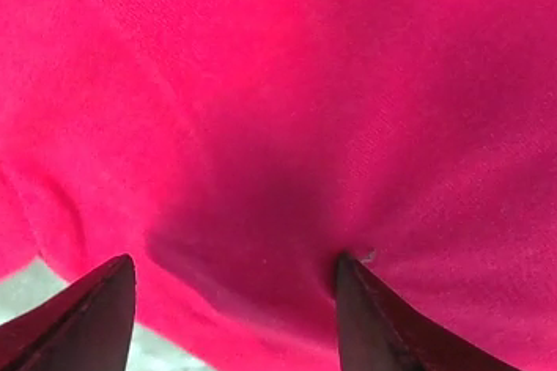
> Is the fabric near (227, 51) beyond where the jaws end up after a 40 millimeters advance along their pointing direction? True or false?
false
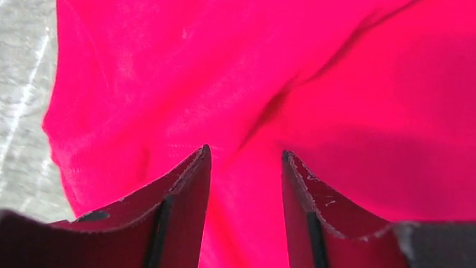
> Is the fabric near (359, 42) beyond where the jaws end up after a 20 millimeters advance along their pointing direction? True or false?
true
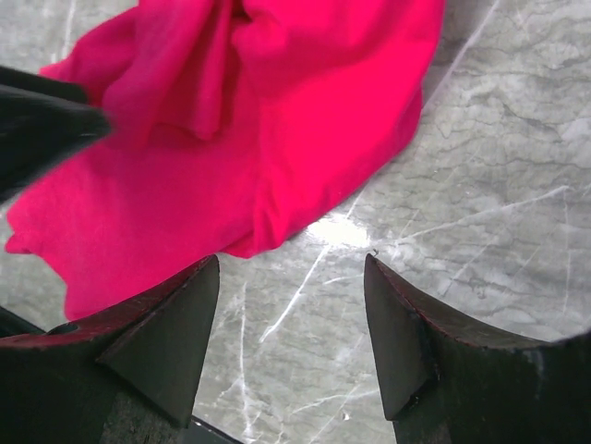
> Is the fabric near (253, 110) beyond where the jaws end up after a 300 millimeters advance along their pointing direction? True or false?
false
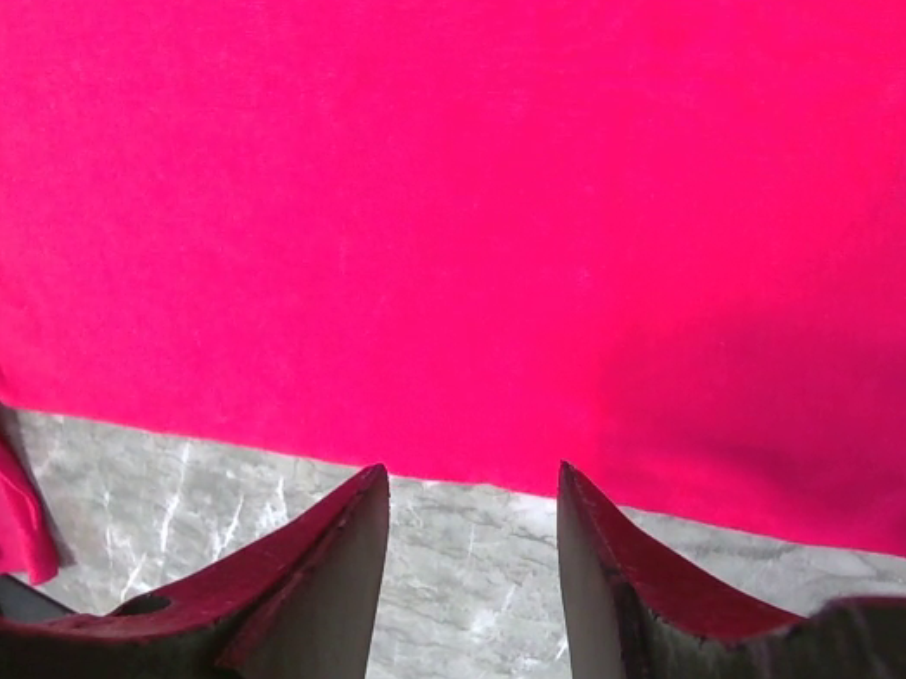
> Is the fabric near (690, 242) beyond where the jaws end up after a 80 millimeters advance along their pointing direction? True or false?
false
